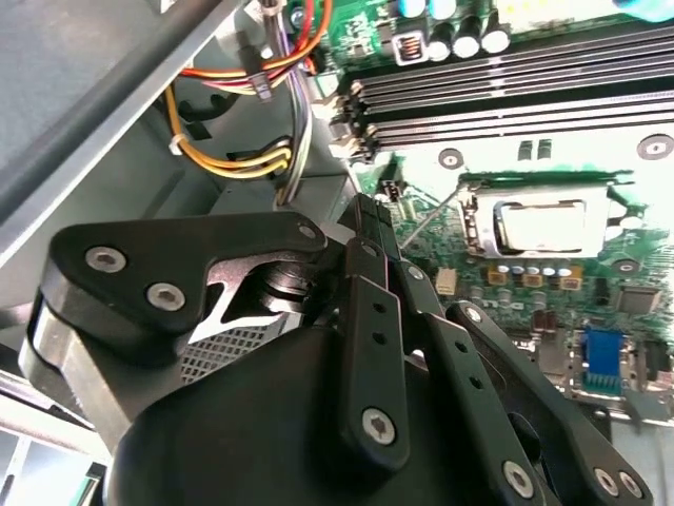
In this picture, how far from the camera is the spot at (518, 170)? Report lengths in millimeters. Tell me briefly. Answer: Approximately 180 mm.
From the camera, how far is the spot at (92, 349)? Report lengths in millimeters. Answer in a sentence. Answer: The depth is 69 mm.
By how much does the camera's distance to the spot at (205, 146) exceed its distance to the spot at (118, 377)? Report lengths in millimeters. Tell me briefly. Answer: by 180 mm
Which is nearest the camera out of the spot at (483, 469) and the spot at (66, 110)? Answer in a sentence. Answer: The closer one is the spot at (483, 469).
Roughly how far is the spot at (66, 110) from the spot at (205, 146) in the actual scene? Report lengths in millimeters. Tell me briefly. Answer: About 162 mm, straight-line.
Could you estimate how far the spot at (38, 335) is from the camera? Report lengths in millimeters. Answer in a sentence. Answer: The spot at (38, 335) sits about 76 mm away.
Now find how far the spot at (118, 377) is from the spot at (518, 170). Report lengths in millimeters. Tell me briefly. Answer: roughly 170 mm
